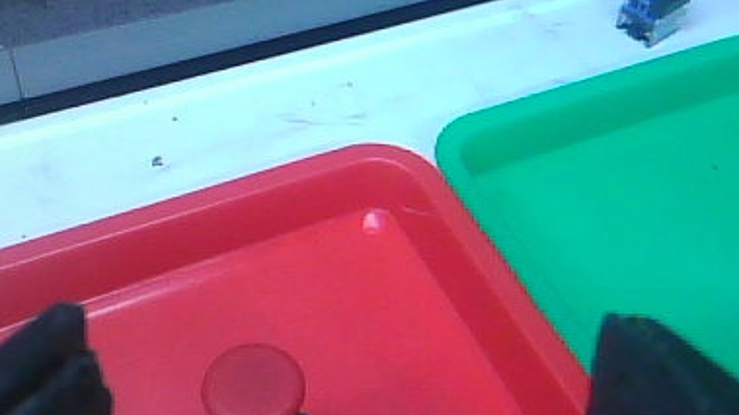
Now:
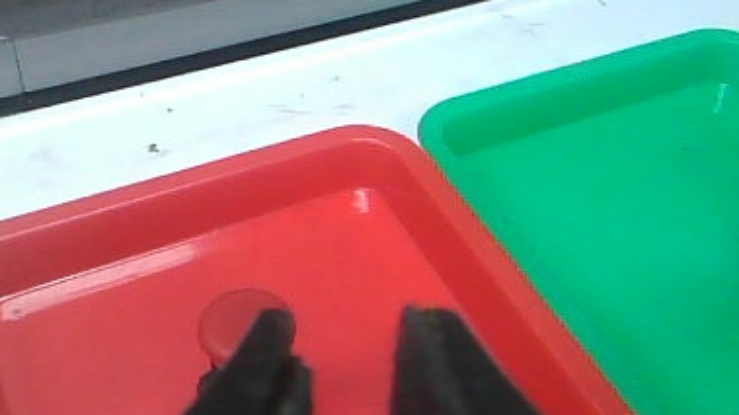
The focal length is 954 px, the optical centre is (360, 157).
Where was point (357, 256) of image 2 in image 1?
[369, 285]
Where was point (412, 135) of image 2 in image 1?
[427, 154]
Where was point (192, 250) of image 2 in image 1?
[197, 277]
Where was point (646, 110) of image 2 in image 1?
[674, 122]
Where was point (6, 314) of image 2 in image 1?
hidden
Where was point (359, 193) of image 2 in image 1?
[372, 215]
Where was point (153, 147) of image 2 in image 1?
[157, 160]
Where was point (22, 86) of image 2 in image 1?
[21, 93]
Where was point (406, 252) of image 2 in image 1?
[420, 282]
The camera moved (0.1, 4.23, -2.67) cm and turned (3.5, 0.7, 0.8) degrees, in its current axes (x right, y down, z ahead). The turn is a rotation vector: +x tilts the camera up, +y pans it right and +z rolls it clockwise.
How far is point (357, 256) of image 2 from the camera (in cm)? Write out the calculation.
In image 1: (369, 285)
Lens distortion: small
Corrected for the turn = (369, 285) rotated by (-3.5, -0.7, -0.8) degrees = (360, 345)
Parallax in y = 345 − 256 = 89 px
Pixels from centre = 345 − 157 = 188 px
Depth = (focal length × move down − pixels from centre × move ahead) / parallax = (954 × 4.23 − 188 × (-2.67)) / 89 = (4035.42 − (-501.96)) / 89 = 4537.38 / 89 = 51.0 cm
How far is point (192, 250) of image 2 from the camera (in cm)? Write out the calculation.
In image 1: (197, 277)
Lens distortion: small
Corrected for the turn = (197, 277) rotated by (-3.5, -0.7, -0.8) degrees = (185, 339)
Parallax in y = 339 − 250 = 89 px
Pixels from centre = 339 − 157 = 182 px
Depth = (focal length × move down − pixels from centre × move ahead) / parallax = (954 × 4.23 − 182 × (-2.67)) / 89 = (4035.42 − (-485.94)) / 89 = 4521.36 / 89 = 50.8 cm
